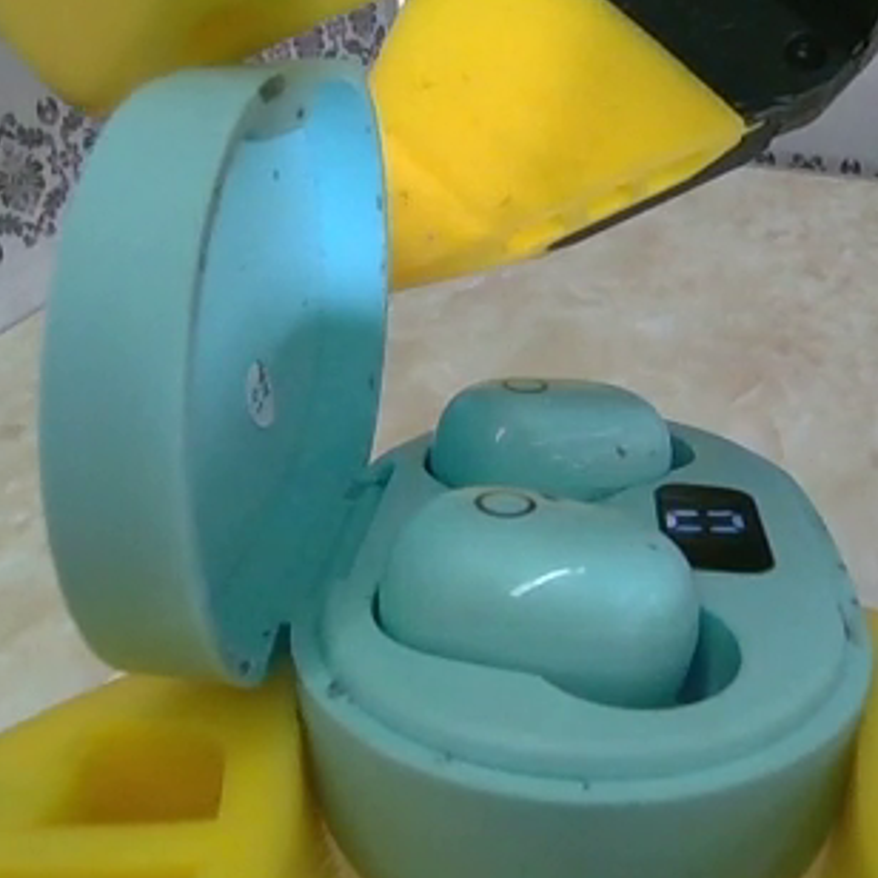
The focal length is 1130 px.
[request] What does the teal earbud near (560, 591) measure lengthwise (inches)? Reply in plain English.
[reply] Around 0.8 inches long.
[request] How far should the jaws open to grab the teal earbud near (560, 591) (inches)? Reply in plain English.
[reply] Probably around 0.5 inches.
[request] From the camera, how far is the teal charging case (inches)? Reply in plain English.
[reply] Around 2.4 inches.
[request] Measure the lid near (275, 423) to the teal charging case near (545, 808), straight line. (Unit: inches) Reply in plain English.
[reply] Best guess: 1.5 inches.
